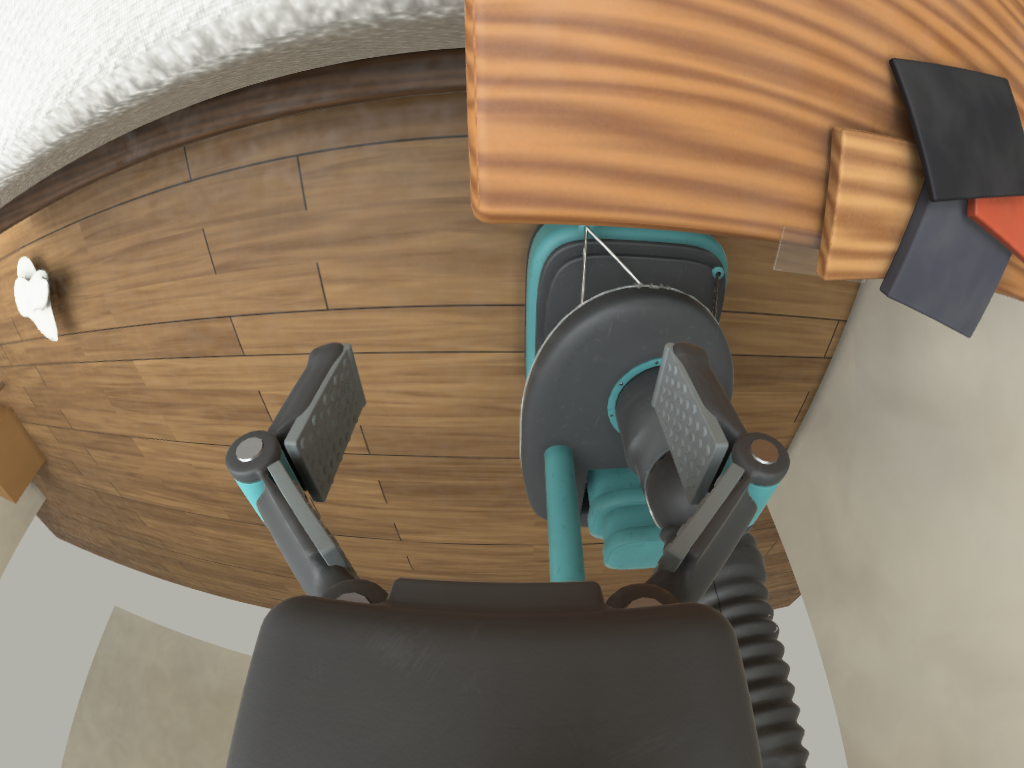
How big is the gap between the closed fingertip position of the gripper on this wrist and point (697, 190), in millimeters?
135

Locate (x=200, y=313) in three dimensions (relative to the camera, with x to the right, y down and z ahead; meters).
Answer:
(-0.880, -0.199, 1.005)

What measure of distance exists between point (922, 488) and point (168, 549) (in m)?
3.458

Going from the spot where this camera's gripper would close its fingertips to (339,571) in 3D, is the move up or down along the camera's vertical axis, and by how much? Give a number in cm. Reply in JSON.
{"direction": "down", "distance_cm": 4.1}

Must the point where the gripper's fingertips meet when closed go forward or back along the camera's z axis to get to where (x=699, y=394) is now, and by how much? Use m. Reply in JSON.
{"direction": "back", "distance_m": 0.029}

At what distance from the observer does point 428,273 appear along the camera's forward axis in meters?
0.953

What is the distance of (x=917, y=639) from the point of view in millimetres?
577

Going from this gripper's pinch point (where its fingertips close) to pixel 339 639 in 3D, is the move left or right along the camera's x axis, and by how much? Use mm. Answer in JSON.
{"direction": "left", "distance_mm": 21}

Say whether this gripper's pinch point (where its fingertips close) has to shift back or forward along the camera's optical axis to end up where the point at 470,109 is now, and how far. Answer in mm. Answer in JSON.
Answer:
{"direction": "forward", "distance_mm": 30}

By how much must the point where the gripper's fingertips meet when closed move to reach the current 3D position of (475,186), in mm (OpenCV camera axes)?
(-16, -88, 52)

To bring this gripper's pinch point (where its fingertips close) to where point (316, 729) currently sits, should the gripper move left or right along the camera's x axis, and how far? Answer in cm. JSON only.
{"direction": "left", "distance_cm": 2.2}

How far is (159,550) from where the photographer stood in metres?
2.030

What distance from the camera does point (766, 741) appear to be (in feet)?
0.741

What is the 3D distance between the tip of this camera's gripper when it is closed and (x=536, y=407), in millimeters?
548

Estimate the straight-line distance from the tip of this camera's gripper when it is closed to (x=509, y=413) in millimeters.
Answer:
1078

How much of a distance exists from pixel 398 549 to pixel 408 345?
1029 millimetres

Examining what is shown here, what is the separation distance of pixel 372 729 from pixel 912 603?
123.6 centimetres

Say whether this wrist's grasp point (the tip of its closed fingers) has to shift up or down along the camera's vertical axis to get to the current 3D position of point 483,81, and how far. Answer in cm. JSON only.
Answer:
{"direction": "up", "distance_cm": 12.6}

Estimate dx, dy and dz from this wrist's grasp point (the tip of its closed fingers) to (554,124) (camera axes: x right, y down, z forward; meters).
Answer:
(0.020, -0.110, 0.031)

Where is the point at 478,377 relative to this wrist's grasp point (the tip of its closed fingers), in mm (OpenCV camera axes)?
(-86, -13, 998)
